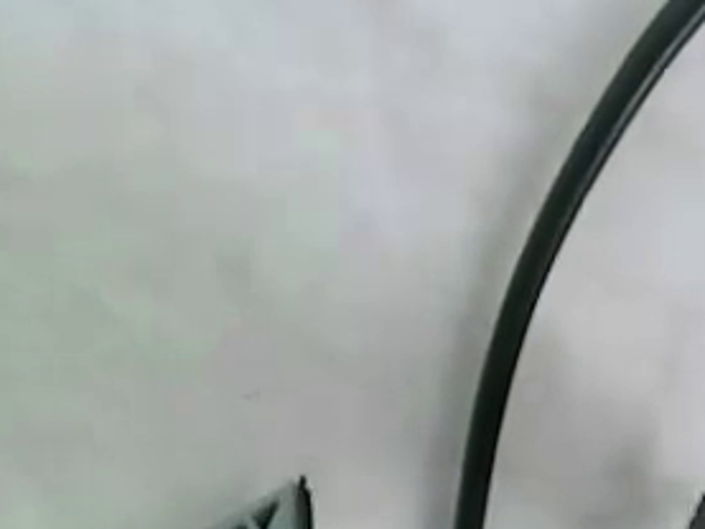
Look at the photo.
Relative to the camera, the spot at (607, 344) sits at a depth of 0.124m.
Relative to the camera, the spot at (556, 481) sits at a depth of 0.127m.
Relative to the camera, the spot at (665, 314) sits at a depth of 0.122m.
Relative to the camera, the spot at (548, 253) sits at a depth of 0.119m.
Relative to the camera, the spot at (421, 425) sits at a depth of 0.127m.
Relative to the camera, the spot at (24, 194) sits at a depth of 0.126m.
